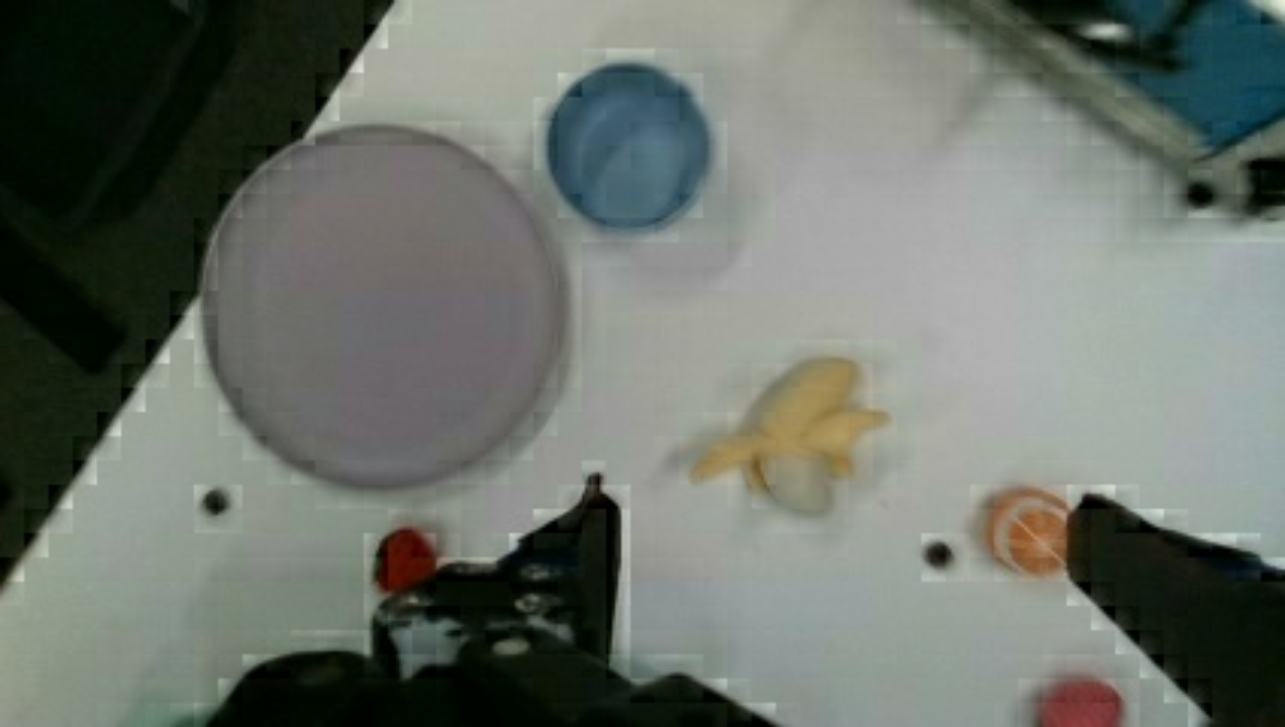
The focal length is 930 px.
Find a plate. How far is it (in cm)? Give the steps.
Pixel: (377, 304)
Edge pixels: (227, 401), (535, 213)
Size in the image = √((535 - 227)² + (401 - 213)²) = 361 px
Physical size ≈ 22.7 cm
Distance from the camera = focal length × physical size / size in the image = 930 × 22.7 / 361 = 58.5 cm
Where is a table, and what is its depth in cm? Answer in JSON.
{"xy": [910, 304], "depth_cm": 64.7}
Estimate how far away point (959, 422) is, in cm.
65.1
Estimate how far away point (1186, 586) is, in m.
0.14
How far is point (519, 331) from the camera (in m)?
0.61
